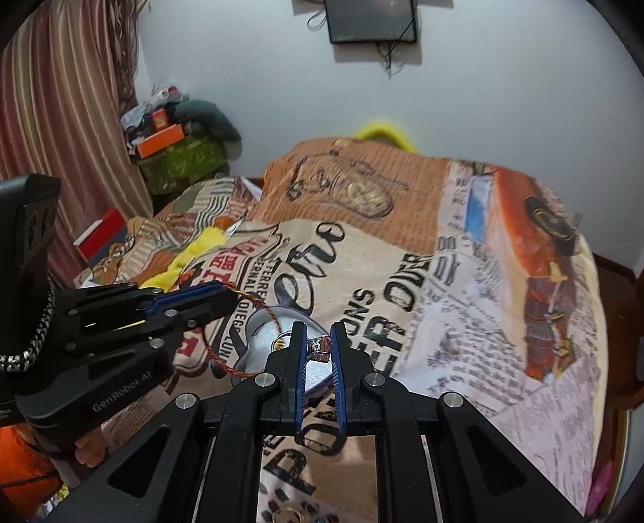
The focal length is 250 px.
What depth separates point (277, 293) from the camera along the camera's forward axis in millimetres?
285

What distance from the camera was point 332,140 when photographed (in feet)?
2.06

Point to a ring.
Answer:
(319,350)

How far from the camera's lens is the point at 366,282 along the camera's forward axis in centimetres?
28.6

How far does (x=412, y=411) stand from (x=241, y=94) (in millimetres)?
1656

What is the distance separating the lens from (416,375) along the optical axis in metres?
0.20

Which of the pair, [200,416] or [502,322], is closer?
[200,416]

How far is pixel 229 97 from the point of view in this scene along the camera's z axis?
49.91 inches

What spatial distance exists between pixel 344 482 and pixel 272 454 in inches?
2.31

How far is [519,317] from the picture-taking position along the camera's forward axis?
27.5 cm

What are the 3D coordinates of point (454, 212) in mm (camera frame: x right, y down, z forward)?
(284, -105, 484)

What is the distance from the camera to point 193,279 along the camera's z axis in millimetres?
303

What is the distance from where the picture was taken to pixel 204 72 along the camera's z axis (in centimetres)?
117.5

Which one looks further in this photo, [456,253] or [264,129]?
[264,129]

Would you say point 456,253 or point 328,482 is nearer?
point 328,482

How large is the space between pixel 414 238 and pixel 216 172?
154.2cm

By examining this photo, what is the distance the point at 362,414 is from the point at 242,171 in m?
1.82

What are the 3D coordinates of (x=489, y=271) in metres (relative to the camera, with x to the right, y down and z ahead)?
(0.246, 0.013, 0.314)
